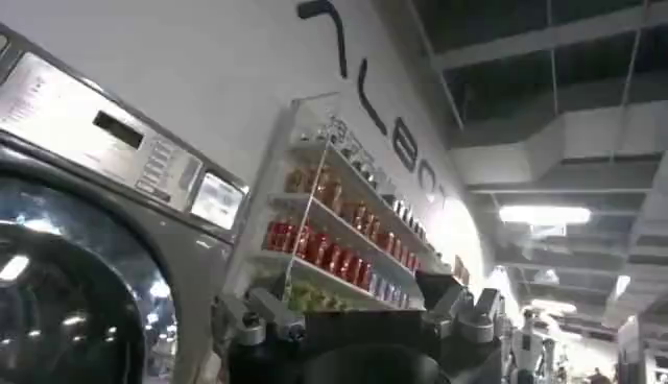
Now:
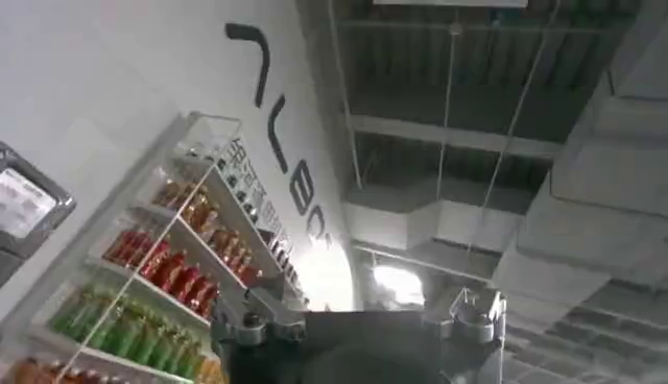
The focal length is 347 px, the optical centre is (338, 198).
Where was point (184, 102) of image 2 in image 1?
[283, 92]
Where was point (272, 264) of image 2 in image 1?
[401, 224]
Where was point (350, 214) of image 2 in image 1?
[458, 160]
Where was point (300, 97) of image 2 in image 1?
[380, 54]
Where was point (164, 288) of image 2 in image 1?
[317, 264]
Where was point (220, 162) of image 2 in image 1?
[332, 137]
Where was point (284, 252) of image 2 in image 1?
[407, 211]
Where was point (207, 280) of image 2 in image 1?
[348, 250]
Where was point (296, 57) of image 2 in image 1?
[366, 15]
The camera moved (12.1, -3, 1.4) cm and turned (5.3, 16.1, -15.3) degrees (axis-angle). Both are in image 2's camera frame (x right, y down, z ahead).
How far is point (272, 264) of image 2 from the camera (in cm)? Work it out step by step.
Match in image 1: (401, 224)
Lens distortion: small
Corrected for the turn = (401, 224) rotated by (-5.3, -16.1, 15.3) degrees = (290, 259)
Disparity in x = 290 - 272 = 18 px
Pixels from centre = 290 - 338 = -48 px
Depth = (focal length * move right - pixels from centre * move ahead) / disparity = (347 * 12.1 - (-48) * 1.4) / 18 = (4198.7 - (-67.2)) / 18 = 4265.9 / 18 = 237.0 cm
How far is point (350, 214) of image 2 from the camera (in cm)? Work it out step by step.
Match in image 1: (458, 160)
Lens distortion: small
Corrected for the turn = (458, 160) rotated by (-5.3, -16.1, 15.3) degrees = (358, 212)
Disparity in x = 358 - 350 = 8 px, too small to triangulate
Estimated depth ≈ 438.2 cm
